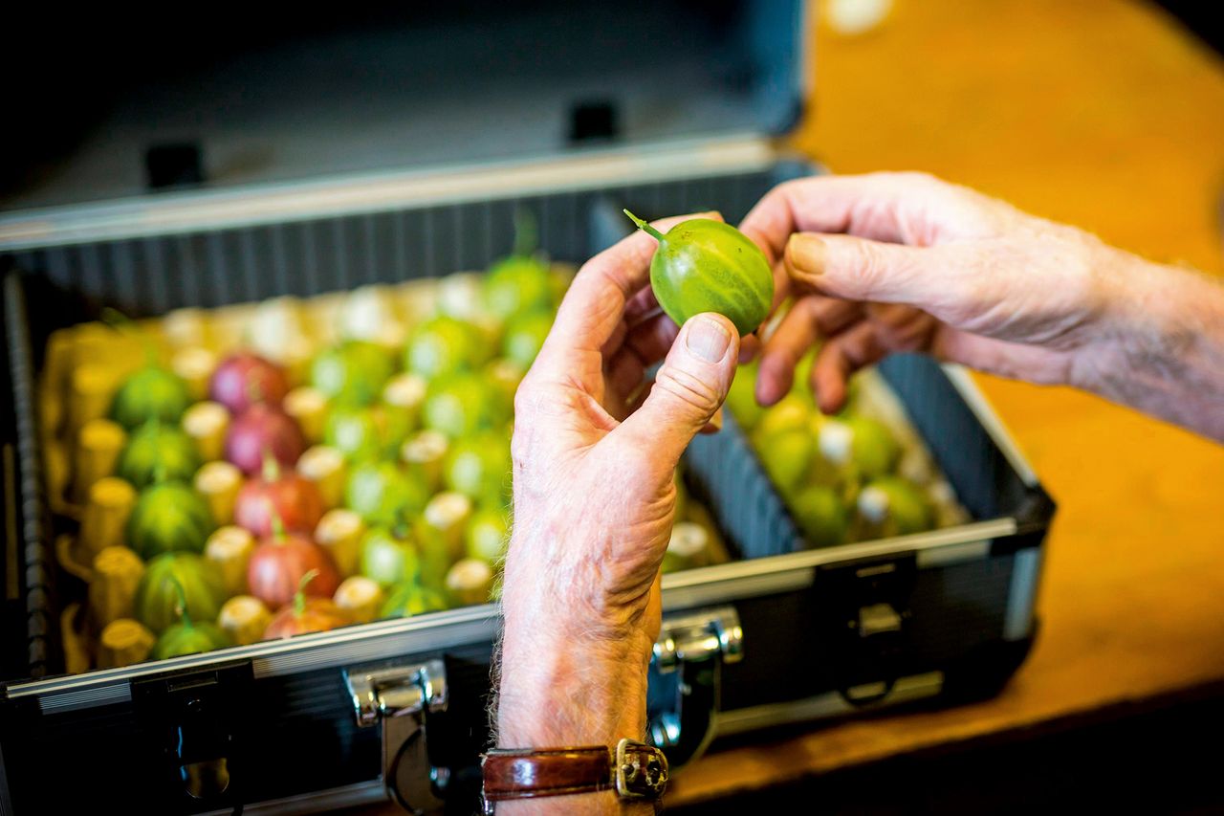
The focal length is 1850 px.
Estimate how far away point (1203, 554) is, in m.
0.94
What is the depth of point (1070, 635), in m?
0.89
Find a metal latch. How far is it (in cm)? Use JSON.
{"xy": [690, 679], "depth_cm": 75.6}
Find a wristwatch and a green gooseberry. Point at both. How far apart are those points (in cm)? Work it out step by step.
Wristwatch: pixel (576, 772), depth ≈ 66.3 cm
Green gooseberry: pixel (710, 272), depth ≈ 67.8 cm
Difference across the image ≈ 18.7 cm
Depth difference = 67.8 − 66.3 = 1.5 cm
Straight-line distance = √(difference across the image² + depth difference²) = √(18.7² + 1.5²) = 18.8 cm
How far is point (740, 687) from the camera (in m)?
0.80
